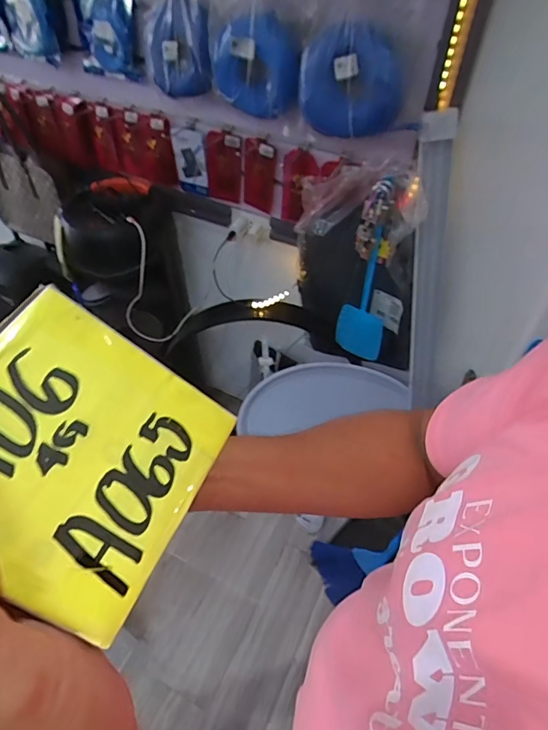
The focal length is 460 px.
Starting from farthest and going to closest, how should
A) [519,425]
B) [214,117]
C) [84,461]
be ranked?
[214,117]
[519,425]
[84,461]

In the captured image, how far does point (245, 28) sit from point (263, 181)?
32.8cm

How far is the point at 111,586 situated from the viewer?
0.159 metres

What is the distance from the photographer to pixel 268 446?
1.302 ft

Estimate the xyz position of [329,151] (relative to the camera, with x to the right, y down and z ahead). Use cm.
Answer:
(11.3, -43.4, 92.8)

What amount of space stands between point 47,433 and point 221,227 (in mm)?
1126

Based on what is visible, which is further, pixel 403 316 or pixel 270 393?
pixel 270 393

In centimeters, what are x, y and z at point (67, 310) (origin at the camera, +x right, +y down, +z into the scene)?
(-8.1, -2.2, 17.9)

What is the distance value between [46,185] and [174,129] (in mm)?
417

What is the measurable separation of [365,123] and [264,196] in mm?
322

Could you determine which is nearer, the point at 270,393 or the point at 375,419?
the point at 375,419

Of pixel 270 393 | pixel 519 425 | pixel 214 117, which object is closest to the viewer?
pixel 519 425

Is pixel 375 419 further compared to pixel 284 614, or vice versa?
pixel 284 614

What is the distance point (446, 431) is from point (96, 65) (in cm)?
106.5

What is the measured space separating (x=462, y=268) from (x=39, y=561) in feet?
3.383

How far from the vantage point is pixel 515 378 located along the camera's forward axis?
1.007ft

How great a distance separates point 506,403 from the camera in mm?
295

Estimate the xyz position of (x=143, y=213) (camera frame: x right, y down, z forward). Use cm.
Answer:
(-33.0, -38.3, 115.5)

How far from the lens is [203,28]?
0.780 m

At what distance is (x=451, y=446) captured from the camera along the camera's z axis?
0.337 m

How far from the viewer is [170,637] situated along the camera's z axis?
127.2cm

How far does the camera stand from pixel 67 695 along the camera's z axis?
0.140 m

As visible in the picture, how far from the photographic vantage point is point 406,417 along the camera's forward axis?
1.484 ft
